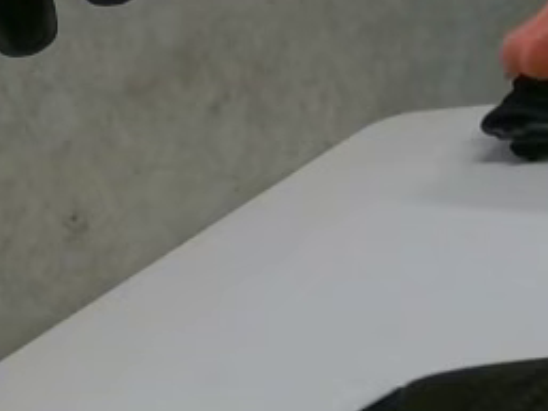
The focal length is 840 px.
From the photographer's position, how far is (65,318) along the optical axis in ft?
2.50

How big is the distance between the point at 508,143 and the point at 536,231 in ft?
0.70

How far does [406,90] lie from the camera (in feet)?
3.58

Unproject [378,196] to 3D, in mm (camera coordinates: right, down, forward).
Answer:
(95, -7, 768)

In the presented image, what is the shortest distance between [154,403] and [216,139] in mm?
400

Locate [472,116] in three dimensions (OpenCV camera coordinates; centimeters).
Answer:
(21.2, -9.4, 91.2)

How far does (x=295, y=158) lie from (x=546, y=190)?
0.36m

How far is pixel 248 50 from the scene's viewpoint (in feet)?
2.99

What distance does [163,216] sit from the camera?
0.84 m

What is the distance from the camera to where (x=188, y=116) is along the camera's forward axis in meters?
0.86

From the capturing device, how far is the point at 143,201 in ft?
2.70

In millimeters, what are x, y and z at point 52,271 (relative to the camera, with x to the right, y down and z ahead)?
(-201, 61, 756)

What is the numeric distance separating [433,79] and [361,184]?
36.1 centimetres

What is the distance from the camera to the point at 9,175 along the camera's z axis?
2.393 feet

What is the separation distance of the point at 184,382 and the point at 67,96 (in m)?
0.33

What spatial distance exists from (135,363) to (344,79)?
1.703 feet

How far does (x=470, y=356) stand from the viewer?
46.2 centimetres

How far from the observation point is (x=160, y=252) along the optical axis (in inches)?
32.88

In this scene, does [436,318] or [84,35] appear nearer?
[436,318]
